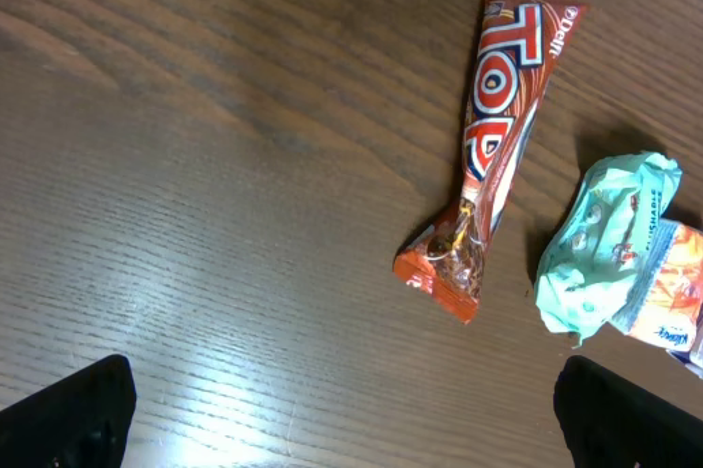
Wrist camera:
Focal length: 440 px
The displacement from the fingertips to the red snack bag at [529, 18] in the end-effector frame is 9 centimeters right, 7 centimeters up and 16 centimeters forward.
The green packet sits 24 centimeters from the camera.
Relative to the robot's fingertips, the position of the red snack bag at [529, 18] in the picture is higher.
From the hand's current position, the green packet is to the right.
